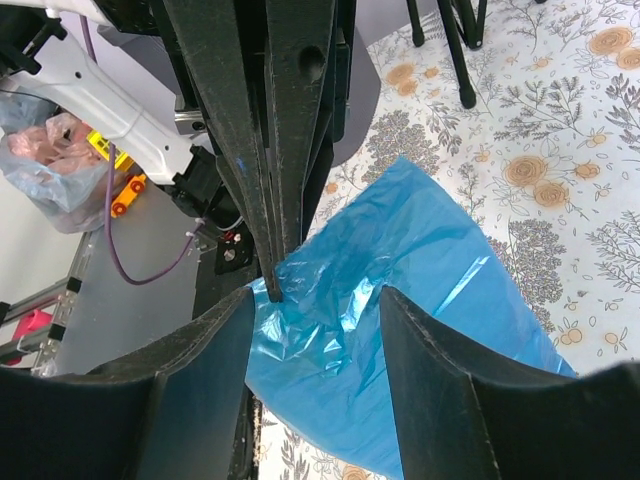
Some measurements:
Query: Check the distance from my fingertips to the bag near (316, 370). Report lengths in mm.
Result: 33
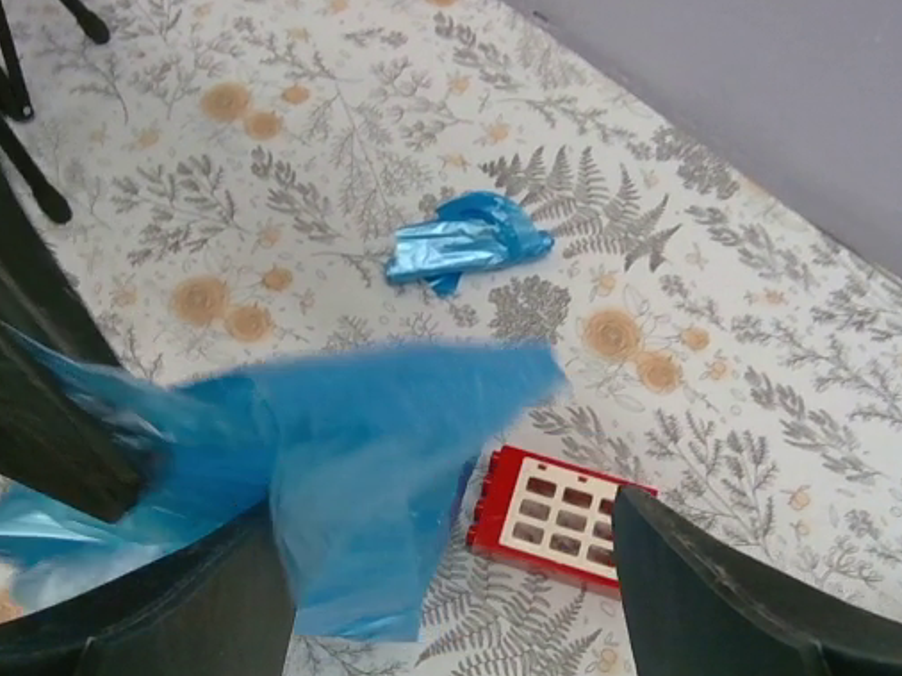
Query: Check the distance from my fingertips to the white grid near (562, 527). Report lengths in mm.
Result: 263
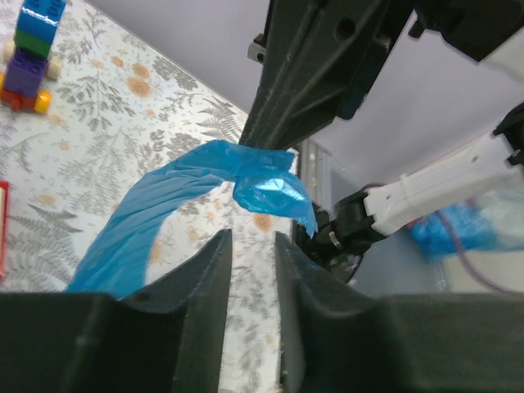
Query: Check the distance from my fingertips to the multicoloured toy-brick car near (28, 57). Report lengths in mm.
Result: 364
